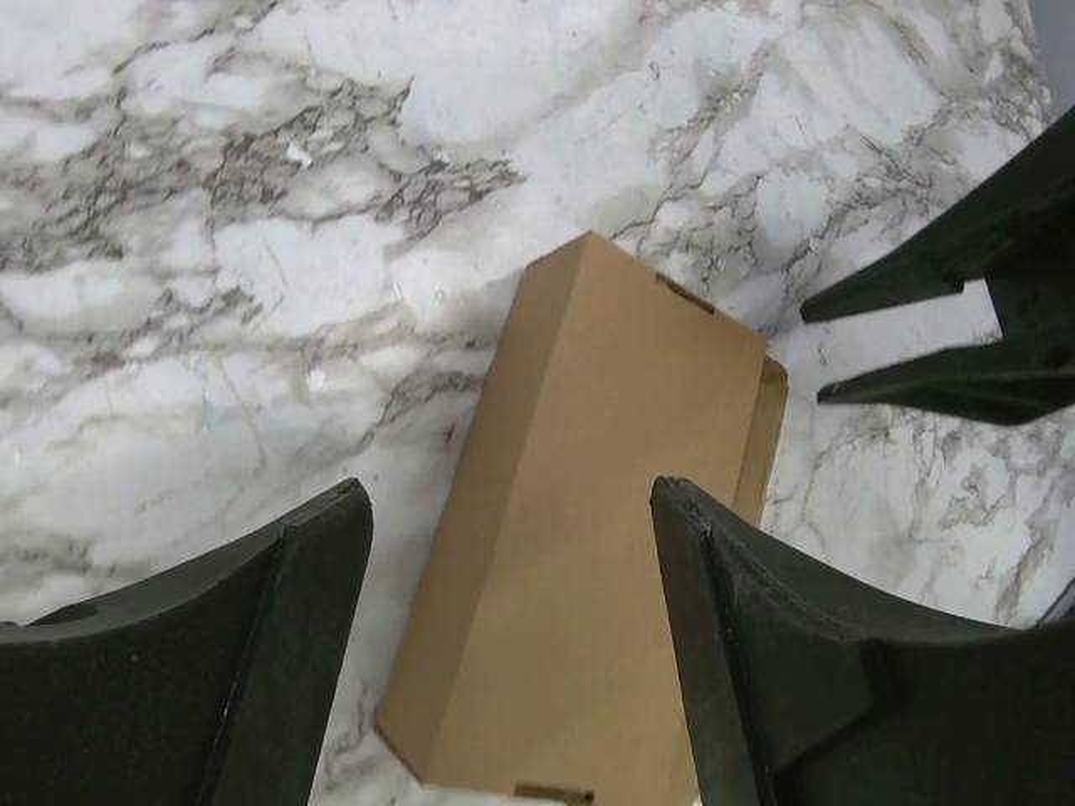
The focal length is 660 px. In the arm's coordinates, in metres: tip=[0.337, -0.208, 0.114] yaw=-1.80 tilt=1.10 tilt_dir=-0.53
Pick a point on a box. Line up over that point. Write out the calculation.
Box: at (534, 684)
Spot straight below the gripper: (380, 498)
Gap right in the image: about 0.034 m
Gap up in the image: about -0.057 m
Image right, in the arm's axes = (cos(yaw), sin(yaw)) = (cos(-1.80), sin(-1.80)) = (-0.227, -0.974)
Image up, in the arm's axes = (-sin(yaw), cos(yaw)) = (0.974, -0.227)
Move = gap right * image right + gap up * image up = 0.034 * (-0.227, -0.974) + (-0.057) * (0.974, -0.227) = (-0.063, -0.020) m
Goal = tip + move = (0.337, -0.208) + (-0.063, -0.020) = (0.274, -0.228) m
Length of the move = sqrt((-0.063)^2 + (-0.020)^2) = 0.066 m
Lined up already (within 0.02 m)? 0.066 >= 0.02, so no
